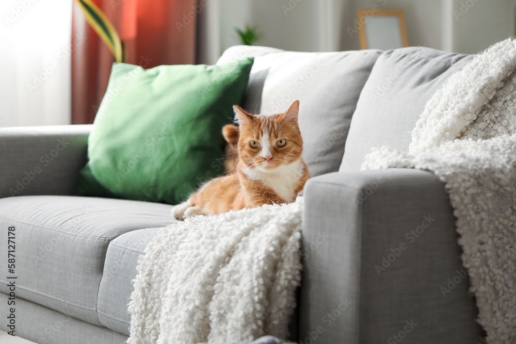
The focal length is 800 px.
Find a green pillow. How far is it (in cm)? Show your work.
Pixel: (162, 131)
Opposite edges: (78, 194), (252, 58)
Apparent size = √((252 - 78)² + (194 - 58)²) = 221 px
Real size ≈ 58.8 cm
Distance from the camera = focal length × real size / apparent size = 800 × 58.8 / 221 = 212.9 cm
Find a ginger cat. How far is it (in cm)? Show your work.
Pixel: (255, 166)
Opposite edges: (178, 219), (298, 127)
Apparent size = √((298 - 178)² + (219 - 127)²) = 151 px
Real size ≈ 32.8 cm
Distance from the camera = focal length × real size / apparent size = 800 × 32.8 / 151 = 173.8 cm
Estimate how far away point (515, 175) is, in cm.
140.4
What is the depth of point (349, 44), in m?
4.084
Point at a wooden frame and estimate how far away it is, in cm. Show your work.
Pixel: (380, 13)
Opposite edges: (358, 23), (404, 25)
Apparent size = √((404 - 358)² + (25 - 23)²) = 46 px
Real size ≈ 23.1 cm
Distance from the camera = focal length × real size / apparent size = 800 × 23.1 / 46 = 401.7 cm
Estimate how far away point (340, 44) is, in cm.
405.9
